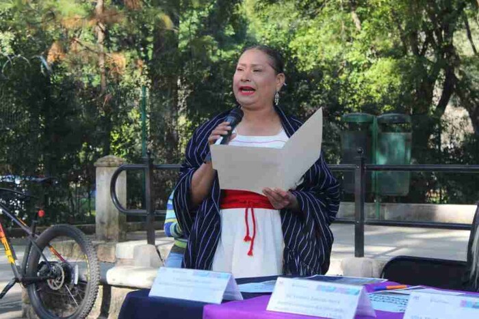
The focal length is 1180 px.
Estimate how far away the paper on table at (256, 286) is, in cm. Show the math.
Opposite edges: (239, 290), (274, 285)
True size ≈ 11.6 cm
Size in pixels = √((274 − 239)² + (290 − 285)²) = 35 px
Depth = focal length × true size / size in pixels = 1180 × 11.6 / 35 = 391.1 cm
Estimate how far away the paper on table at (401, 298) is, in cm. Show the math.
Opposite edges: (371, 305), (464, 293)
True size ≈ 26.9 cm
Size in pixels = √((464 − 371)² + (305 − 293)²) = 94 px
Depth = focal length × true size / size in pixels = 1180 × 26.9 / 94 = 337.7 cm
